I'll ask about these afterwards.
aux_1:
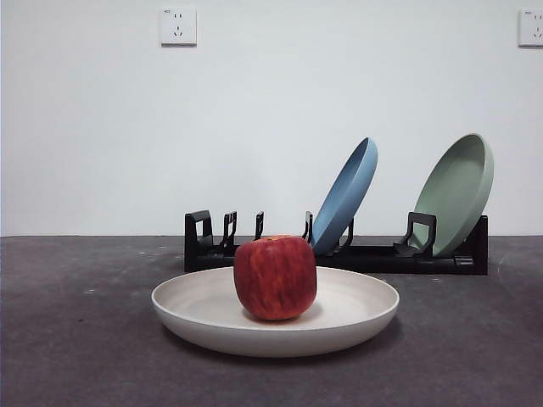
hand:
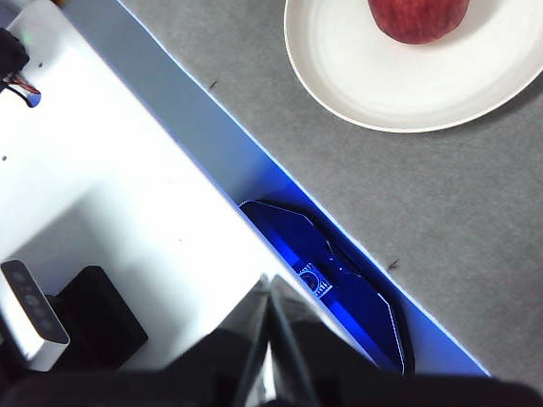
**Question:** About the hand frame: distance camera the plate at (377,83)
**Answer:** 333 mm

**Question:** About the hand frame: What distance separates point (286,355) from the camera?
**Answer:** 95 mm

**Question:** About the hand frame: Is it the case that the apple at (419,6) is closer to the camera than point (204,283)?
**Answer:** Yep

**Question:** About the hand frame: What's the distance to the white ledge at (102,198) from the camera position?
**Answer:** 392 mm

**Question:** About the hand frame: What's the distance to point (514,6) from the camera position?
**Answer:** 310 mm

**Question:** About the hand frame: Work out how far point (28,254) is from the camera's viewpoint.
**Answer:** 410 mm

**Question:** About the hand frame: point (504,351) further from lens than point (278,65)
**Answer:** Nope

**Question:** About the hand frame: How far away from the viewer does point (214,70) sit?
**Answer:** 385 mm

